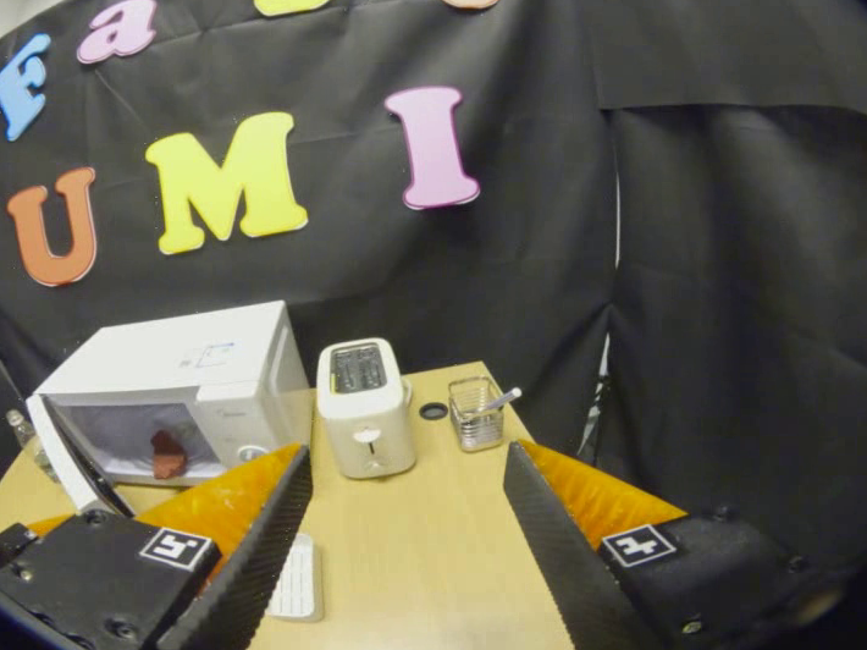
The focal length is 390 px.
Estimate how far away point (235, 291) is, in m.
0.852
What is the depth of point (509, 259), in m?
0.901
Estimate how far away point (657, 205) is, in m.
0.731
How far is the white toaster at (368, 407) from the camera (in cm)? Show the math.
True span ≈ 12.8 cm
Opposite edges: (317, 413), (409, 403)
Apparent span = sqrt((409 - 317)^2 + (413 - 403)^2) = 93 px
Depth = focal length * true span / apparent span = 390 * 12.8 / 93 = 53.7 cm
